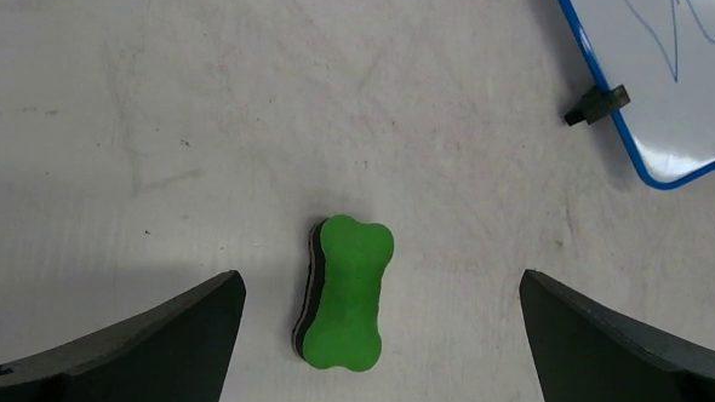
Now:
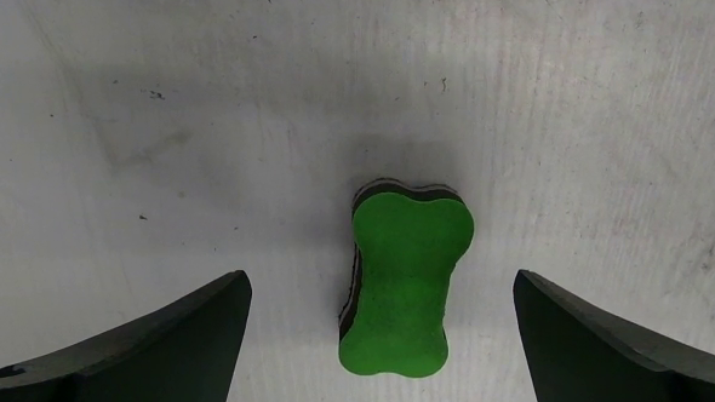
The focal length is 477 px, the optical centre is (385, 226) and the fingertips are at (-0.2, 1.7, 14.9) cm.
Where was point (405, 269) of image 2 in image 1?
[353, 271]
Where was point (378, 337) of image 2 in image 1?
[333, 329]
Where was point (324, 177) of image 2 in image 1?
[291, 215]
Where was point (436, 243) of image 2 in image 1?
[372, 253]
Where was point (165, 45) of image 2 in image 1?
[199, 114]
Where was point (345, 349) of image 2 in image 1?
[309, 341]
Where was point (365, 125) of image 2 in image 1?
[320, 182]
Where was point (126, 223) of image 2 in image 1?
[133, 236]
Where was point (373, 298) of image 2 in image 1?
[331, 294]
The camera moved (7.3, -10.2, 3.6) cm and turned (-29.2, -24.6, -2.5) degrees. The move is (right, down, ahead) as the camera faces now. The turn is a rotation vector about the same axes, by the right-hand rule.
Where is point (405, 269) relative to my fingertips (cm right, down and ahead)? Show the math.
Same point in image 1: (353, 271)
Lens distortion: small
Without the rotation = (353, 271) rotated by (29.2, 24.6, 2.5) degrees = (582, 9)
Shift in y = 9 - 269 = -260 px
Pixels from centre = 9 - 226 = -217 px
Depth = (focal length · move down - pixels from centre · move ahead) / shift = (477 · (-10.2) - (-217) · 3.6) / (-260) = (-4865.4 - (-781.2)) / (-260) = -4084.2 / (-260) = 15.7 cm
Right of the camera = (x - centre x) · depth / focal length = (405 - 385) · 15.7 / 477 = 0.7 cm
Down from the camera = (y - centre y) · depth / focal length = (269 - 226) · 15.7 / 477 = 1.4 cm
From the fingertips = (right, down, depth) - fingertips = (0.7, 1.4, 15.7) - (-0.2, 1.7, 14.9) = (0.9, -0.3, 0.8) cm
Between the fingers? maybe
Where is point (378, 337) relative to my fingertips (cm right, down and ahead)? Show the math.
Same point in image 1: (333, 329)
Lens distortion: small
Without the rotation = (333, 329) rotated by (29.2, 24.6, 2.5) degrees = (551, 77)
Shift in y = 77 - 337 = -260 px
Pixels from centre = 77 - 226 = -149 px
Depth = (focal length · move down - pixels from centre · move ahead) / shift = (477 · (-10.2) - (-149) · 3.6) / (-260) = (-4865.4 - (-536.4)) / (-260) = -4329 / (-260) = 16.6 cm
Right of the camera = (x - centre x) · depth / focal length = (378 - 385) · 16.6 / 477 = -0.2 cm
Down from the camera = (y - centre y) · depth / focal length = (337 - 226) · 16.6 / 477 = 3.9 cm
From the fingertips = (right, down, depth) - fingertips = (-0.2, 3.9, 16.6) - (-0.2, 1.7, 14.9) = (0.0, 2.2, 1.7) cm
Between the fingers? no
